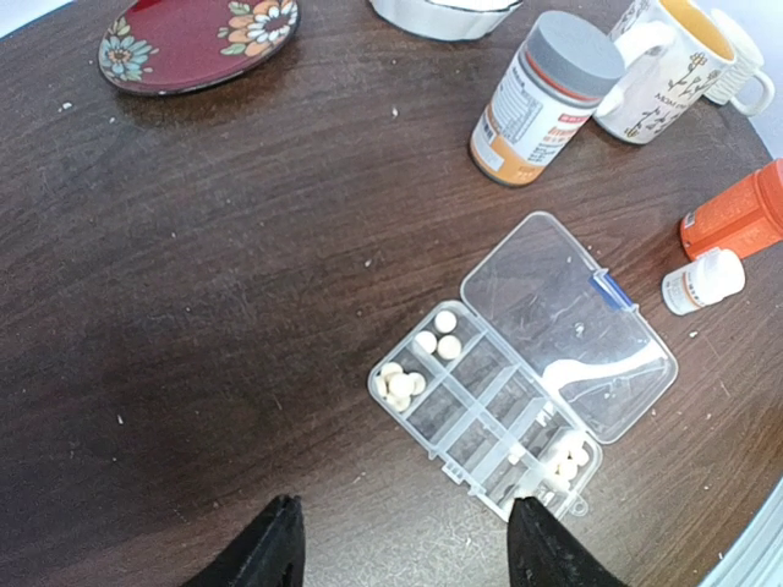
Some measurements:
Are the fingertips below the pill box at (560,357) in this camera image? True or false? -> True.
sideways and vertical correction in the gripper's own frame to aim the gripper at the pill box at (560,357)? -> The gripper should go 86 millimetres to the right and 29 millimetres down.
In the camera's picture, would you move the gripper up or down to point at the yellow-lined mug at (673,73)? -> Go up.
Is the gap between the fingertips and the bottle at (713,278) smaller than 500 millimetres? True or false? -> True
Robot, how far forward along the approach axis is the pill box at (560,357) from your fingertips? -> That'd be 124 millimetres.
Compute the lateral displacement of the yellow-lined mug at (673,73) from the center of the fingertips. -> Probably 186 millimetres to the right.
